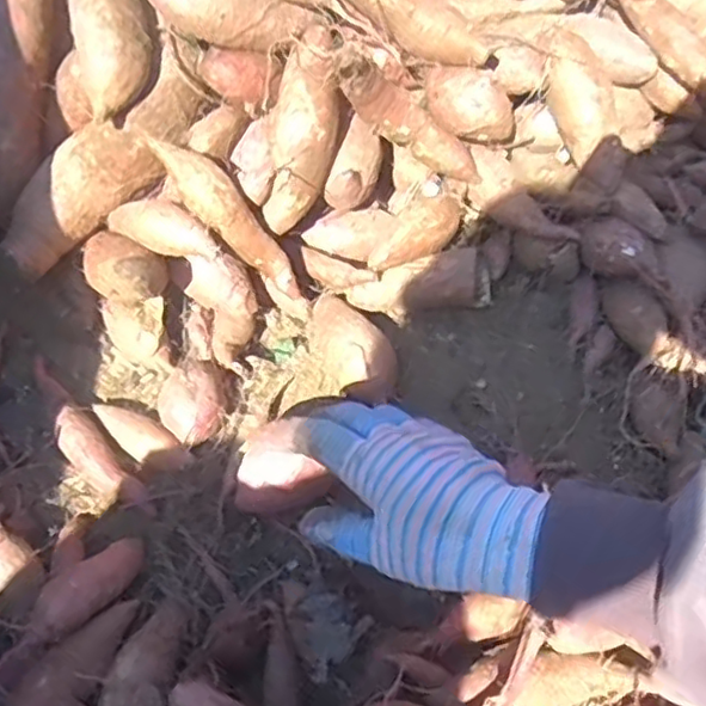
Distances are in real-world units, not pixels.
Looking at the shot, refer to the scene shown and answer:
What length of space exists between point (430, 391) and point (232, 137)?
0.779ft

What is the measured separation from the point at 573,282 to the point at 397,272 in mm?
147

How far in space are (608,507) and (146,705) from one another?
25.7 cm

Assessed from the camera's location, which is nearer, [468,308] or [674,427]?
[674,427]

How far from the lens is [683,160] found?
629 millimetres

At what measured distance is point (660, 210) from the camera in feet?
1.97

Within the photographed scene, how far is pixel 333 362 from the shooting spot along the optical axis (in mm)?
532

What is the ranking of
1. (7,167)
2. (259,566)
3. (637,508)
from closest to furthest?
1. (637,508)
2. (259,566)
3. (7,167)

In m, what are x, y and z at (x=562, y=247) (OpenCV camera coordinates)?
(0.165, -0.083, 0.578)

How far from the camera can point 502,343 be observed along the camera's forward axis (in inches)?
22.96

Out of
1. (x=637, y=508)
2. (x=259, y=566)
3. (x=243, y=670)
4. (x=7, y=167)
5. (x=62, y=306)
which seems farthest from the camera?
(x=62, y=306)

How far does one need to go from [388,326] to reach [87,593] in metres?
0.29

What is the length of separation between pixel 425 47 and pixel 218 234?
0.684 ft

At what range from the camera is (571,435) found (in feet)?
1.76

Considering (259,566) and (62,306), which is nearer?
(259,566)

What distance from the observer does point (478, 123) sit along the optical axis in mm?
550

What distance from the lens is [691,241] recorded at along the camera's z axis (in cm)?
56.7

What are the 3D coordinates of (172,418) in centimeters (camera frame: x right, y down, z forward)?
(-12.2, 4.4, 49.7)

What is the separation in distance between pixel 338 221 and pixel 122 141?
17.4 cm

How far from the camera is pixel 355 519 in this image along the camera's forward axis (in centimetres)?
37.3

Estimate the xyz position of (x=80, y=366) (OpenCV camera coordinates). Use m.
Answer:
(-0.206, 0.010, 0.555)

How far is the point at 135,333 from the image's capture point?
1.755 feet
